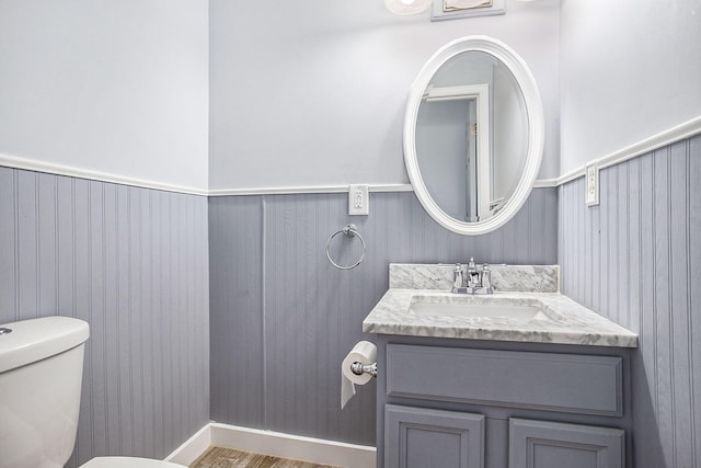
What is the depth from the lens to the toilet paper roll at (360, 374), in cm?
124.9
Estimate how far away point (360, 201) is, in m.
1.627
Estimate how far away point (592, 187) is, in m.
1.130
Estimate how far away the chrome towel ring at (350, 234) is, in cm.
163.4
